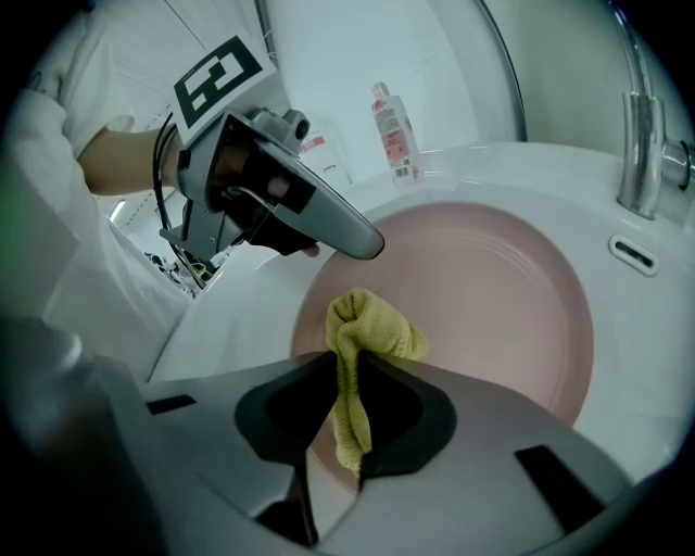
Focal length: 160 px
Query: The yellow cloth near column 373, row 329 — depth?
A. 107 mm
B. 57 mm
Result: A.
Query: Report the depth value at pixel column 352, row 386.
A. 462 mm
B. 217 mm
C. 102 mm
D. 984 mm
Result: C.
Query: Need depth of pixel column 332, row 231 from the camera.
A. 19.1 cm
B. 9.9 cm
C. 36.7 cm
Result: B.
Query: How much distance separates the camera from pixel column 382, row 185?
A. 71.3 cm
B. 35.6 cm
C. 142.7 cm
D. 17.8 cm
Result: B.
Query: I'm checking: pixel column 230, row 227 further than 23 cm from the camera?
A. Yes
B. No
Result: B.
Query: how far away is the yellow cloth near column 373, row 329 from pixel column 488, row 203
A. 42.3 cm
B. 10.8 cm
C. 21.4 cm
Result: C.
